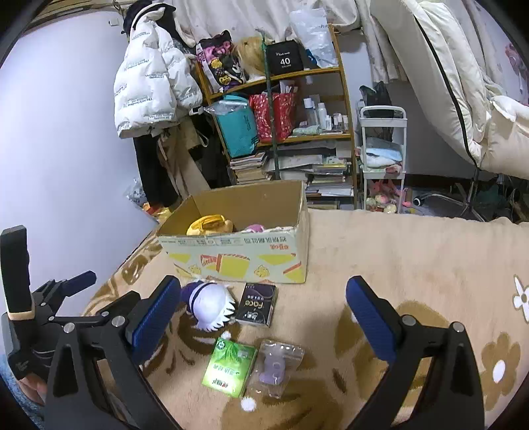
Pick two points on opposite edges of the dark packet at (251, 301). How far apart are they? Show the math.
True span ~ 5.0 cm
Opposite edges: (240, 299), (274, 307)
Span in the image = sqrt((274 - 240)**2 + (307 - 299)**2) = 35 px
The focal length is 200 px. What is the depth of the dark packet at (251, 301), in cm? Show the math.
Distance = focal length * true span / span in the image = 200 * 5.0 / 35 = 28.6 cm
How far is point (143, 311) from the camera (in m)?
0.071
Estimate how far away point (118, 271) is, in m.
0.441
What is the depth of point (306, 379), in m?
0.191
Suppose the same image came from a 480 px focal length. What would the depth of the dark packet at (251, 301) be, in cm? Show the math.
Distance = focal length * true span / span in the image = 480 * 5.0 / 35 = 68.6 cm
